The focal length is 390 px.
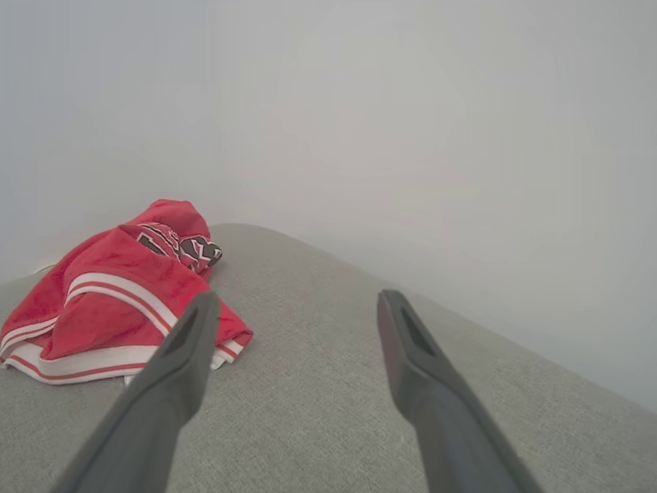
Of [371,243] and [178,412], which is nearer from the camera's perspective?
[178,412]

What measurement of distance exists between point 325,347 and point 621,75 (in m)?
0.374

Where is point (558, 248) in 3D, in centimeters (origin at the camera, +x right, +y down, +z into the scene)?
(25.3, 0.2, 45.3)

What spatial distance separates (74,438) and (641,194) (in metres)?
0.521

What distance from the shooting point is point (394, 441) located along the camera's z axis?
267mm

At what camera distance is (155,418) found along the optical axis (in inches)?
2.71

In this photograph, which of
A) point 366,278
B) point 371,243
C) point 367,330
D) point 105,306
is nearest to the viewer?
point 105,306

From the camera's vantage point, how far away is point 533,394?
331mm

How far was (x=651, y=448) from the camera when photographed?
298 millimetres

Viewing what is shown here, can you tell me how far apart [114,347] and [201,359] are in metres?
0.259

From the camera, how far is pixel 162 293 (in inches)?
12.07

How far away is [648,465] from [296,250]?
37.8 centimetres

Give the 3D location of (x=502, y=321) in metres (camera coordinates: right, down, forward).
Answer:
(0.217, 0.094, 0.515)

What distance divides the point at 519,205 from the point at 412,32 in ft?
0.808

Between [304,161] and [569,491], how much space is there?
1.726ft

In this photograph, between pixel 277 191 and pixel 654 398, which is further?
pixel 277 191

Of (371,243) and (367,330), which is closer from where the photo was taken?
(367,330)

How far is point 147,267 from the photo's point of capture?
0.299 metres

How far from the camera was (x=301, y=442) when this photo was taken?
10.07 inches

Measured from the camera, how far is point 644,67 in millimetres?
367

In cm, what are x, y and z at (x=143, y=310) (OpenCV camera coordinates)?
(-14.7, 5.1, 29.7)

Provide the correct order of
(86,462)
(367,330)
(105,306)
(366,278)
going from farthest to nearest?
(366,278)
(367,330)
(105,306)
(86,462)

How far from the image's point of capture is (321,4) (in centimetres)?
54.7
